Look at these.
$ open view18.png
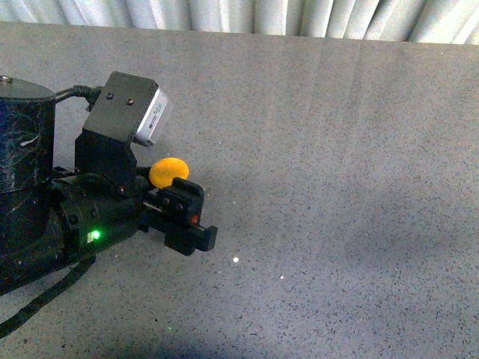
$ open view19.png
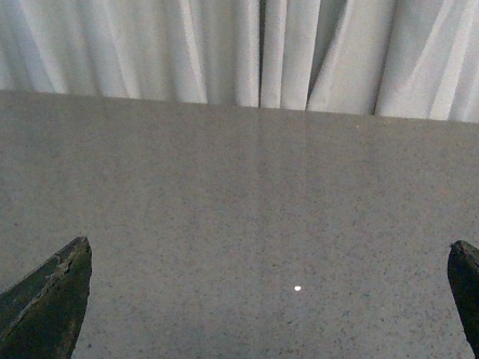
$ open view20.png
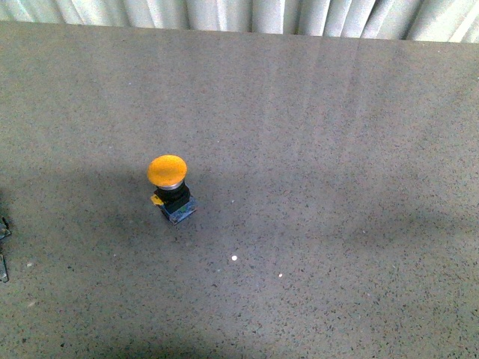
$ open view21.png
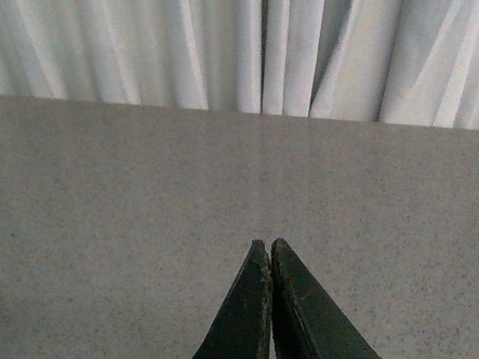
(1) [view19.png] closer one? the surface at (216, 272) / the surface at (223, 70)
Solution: the surface at (216, 272)
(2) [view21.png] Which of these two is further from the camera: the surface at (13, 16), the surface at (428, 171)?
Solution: the surface at (13, 16)
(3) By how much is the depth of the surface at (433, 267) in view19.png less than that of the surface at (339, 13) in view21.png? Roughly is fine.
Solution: 153 millimeters
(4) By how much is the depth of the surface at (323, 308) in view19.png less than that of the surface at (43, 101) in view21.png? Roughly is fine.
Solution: 365 millimeters
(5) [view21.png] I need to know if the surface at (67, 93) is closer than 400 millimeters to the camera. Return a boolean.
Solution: false
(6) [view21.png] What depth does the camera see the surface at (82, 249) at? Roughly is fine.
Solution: roughly 439 millimeters
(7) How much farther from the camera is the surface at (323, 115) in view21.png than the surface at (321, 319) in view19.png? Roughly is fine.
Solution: 292 millimeters
